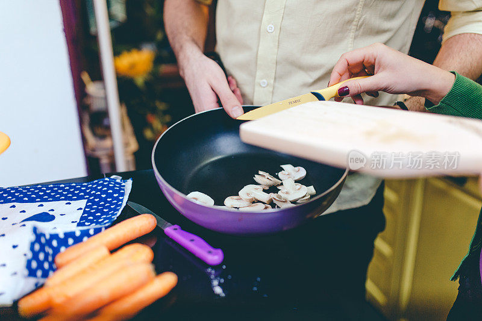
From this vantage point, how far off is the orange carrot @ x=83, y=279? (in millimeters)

It's 460 millimeters away.

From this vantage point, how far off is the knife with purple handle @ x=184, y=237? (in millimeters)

It's 545 millimeters away.

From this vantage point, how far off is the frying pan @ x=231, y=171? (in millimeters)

It's 693 millimeters away.

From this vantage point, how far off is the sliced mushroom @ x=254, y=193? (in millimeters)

It's 603 millimeters away.

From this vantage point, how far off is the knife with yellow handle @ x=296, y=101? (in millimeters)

It's 619 millimeters away.

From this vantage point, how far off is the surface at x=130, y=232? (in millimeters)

It's 536 millimeters away.

